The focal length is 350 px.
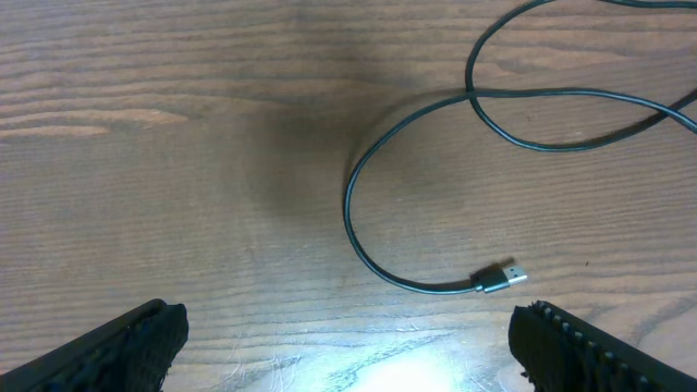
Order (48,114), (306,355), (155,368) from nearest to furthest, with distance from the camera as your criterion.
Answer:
(155,368) → (306,355) → (48,114)

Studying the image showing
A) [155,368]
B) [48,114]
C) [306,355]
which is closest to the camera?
[155,368]

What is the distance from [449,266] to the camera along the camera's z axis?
0.832 feet

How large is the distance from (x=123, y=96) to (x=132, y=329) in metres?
0.254

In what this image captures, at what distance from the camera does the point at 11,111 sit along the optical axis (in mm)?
267

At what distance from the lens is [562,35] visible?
27.5 cm

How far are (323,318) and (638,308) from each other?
0.737 ft

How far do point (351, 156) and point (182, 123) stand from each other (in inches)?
5.12

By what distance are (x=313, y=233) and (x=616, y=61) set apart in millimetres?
269

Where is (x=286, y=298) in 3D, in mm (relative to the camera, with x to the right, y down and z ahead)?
(-45, 73, 251)

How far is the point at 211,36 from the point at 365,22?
0.120 metres

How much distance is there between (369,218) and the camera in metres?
0.258

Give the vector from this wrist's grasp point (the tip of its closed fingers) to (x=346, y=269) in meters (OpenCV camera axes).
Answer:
(-0.002, 0.019, 0.158)

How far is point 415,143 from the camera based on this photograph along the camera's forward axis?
0.867 feet

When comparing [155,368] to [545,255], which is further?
[545,255]

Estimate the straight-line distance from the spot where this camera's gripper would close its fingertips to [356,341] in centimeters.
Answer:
16.7

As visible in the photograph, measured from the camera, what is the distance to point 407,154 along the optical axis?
26.3 cm

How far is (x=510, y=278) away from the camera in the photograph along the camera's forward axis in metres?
0.249

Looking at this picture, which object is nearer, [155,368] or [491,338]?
[155,368]

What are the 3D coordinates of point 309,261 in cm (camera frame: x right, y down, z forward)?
(-3.0, 4.7, 25.4)

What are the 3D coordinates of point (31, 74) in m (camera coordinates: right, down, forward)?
(-0.248, -0.094, 0.271)

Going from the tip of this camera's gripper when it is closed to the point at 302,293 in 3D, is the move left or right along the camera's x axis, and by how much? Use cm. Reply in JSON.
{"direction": "left", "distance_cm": 3.4}

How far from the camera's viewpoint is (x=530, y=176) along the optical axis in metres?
0.261

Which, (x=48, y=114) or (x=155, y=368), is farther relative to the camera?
(x=48, y=114)

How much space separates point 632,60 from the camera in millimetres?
272

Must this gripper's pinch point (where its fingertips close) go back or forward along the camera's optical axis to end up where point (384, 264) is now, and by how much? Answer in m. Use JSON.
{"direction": "forward", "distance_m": 0.158}

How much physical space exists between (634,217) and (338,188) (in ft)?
0.719
